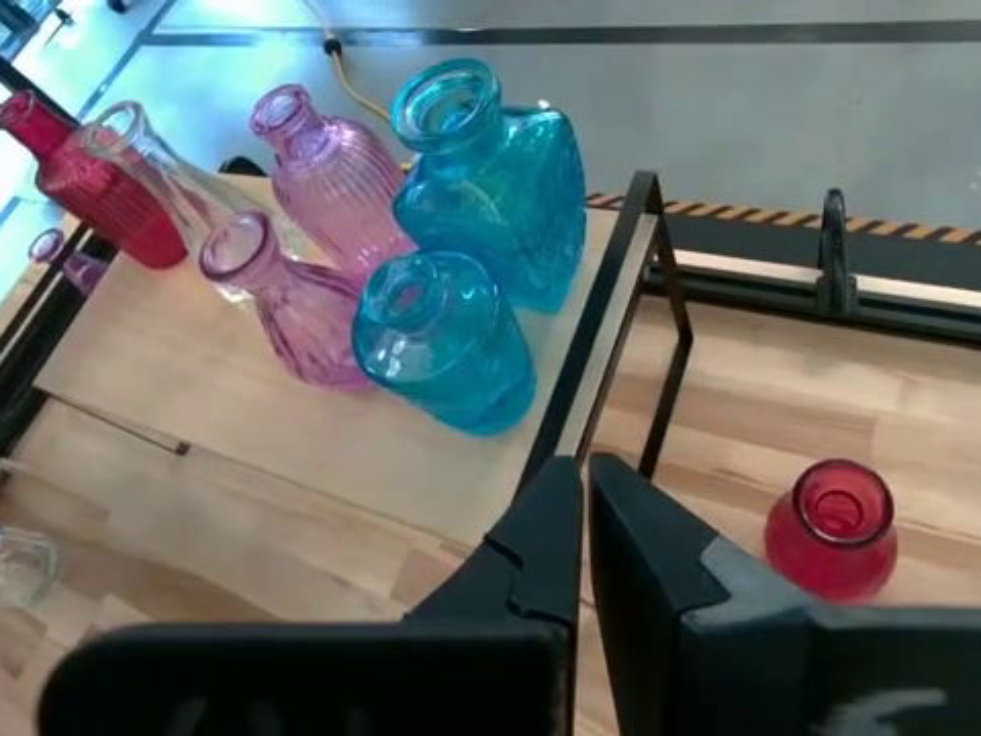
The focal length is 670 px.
If I'm facing the camera, should I look to my right or left of the red vase at (84, 182) to find the blue vase at (489, 205)? -> left
After a quarter turn clockwise, is the red vase at (84, 182) below or above the blue vase at (489, 205)? -> above
If I tell someone to run a cable straight from the camera to one object, which needs more cable, the red vase at (84, 182) or the blue vase at (489, 205)? -> the red vase
If the only one of the red vase at (84, 182) and the blue vase at (489, 205) left unmoved is the one nearest the lens, is the red vase at (84, 182) left unmoved? -> no
